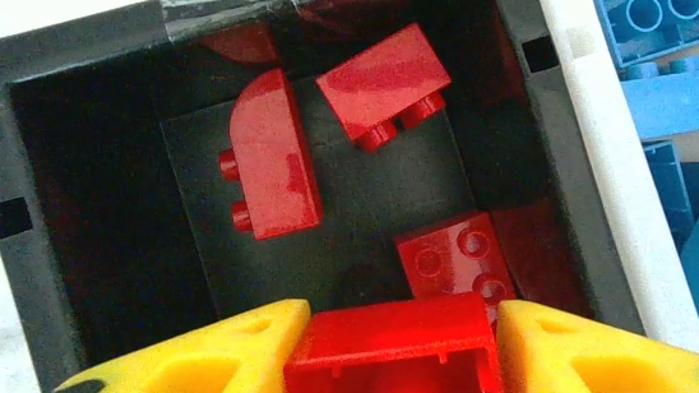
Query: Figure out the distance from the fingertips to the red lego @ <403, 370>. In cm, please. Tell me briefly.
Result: Close to 1 cm.
